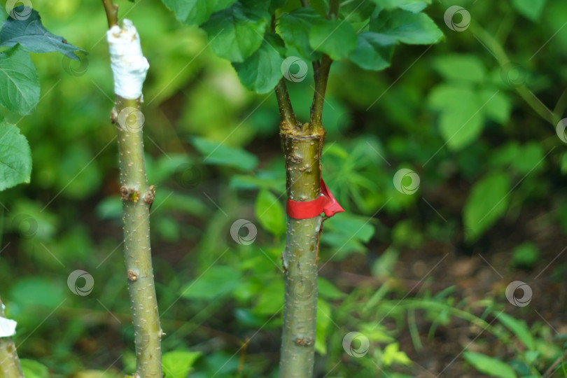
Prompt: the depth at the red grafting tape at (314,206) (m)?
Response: 0.701 m

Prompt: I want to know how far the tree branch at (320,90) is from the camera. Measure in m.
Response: 0.667 m

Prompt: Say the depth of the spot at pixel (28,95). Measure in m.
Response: 0.630 m

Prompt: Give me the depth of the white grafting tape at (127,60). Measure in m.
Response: 0.625 m

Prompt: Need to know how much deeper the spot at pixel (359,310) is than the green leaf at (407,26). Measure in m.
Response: 0.409 m

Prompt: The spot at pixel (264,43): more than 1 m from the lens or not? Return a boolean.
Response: false

